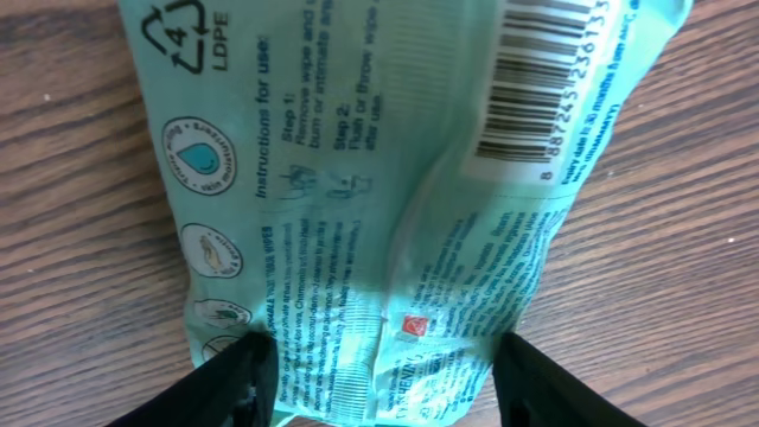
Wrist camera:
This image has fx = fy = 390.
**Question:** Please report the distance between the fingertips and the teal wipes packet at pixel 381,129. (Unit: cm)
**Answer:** Looks like 6 centimetres.

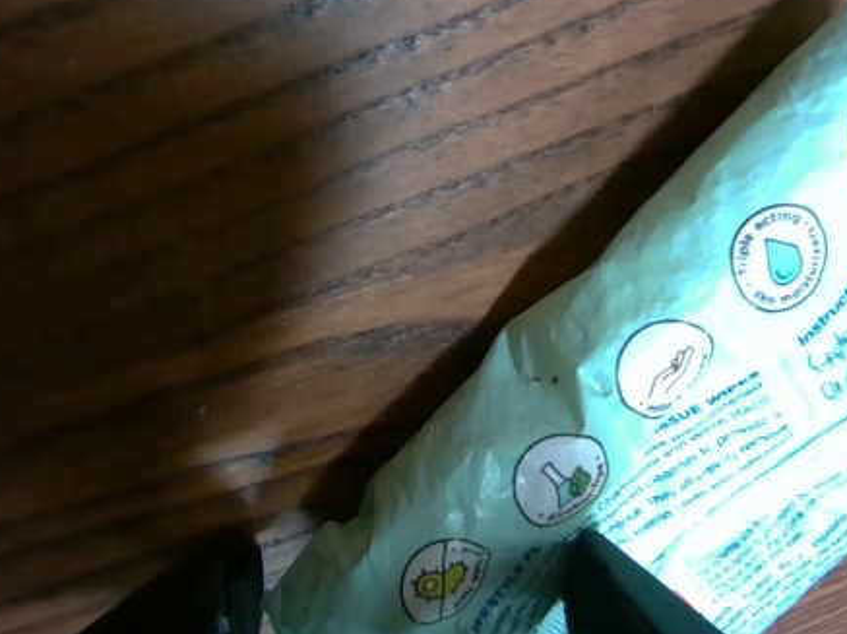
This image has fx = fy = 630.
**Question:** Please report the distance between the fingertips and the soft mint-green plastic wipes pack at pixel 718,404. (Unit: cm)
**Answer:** Looks like 5 centimetres.

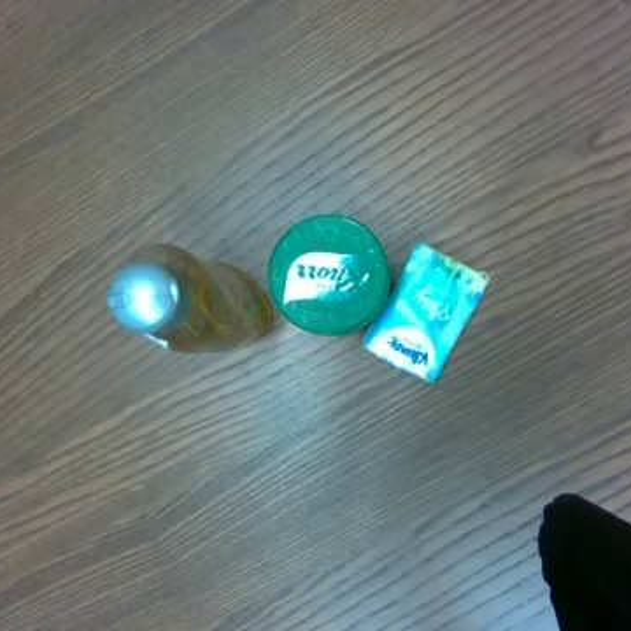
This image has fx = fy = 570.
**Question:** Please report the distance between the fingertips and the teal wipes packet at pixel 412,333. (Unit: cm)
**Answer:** Looks like 27 centimetres.

